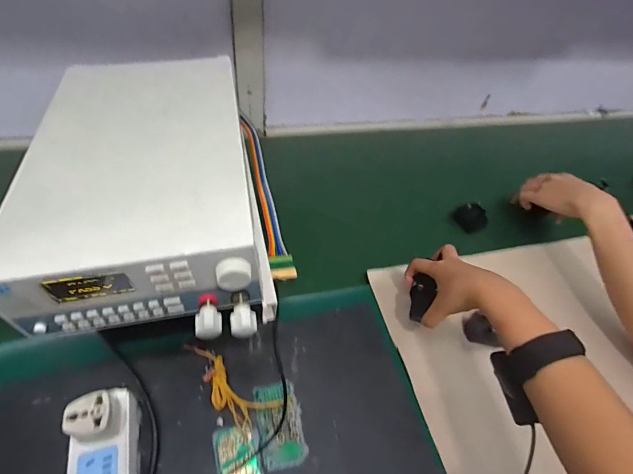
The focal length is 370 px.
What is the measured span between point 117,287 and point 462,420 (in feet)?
1.31

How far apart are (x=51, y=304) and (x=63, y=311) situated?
0.48 inches

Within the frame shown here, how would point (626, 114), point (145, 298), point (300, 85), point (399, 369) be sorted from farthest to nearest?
point (626, 114) > point (300, 85) > point (399, 369) > point (145, 298)

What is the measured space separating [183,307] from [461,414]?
0.34m

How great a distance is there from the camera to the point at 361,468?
1.227 ft

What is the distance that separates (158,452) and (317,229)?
21.78 inches

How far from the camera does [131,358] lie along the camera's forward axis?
419mm

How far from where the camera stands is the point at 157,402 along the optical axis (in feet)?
1.31

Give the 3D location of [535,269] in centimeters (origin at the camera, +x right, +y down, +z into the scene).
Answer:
(35.7, 5.4, 59.5)

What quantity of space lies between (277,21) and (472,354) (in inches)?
24.14

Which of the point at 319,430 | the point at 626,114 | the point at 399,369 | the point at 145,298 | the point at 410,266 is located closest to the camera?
the point at 145,298

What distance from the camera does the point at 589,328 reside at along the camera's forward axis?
550mm

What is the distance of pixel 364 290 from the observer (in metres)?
0.53

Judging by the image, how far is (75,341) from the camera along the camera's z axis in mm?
420

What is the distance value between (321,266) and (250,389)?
1.446 ft

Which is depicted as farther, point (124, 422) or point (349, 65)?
point (349, 65)

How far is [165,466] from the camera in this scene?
1.182 ft

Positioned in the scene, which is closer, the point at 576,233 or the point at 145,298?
the point at 145,298

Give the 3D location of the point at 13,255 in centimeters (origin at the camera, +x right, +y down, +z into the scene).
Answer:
(-25.4, 1.6, 30.7)

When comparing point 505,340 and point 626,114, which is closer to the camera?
point 505,340

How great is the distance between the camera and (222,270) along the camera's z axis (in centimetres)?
30.2

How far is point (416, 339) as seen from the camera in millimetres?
492

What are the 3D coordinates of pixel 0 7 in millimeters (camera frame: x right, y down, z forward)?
(-912, -663, 1084)
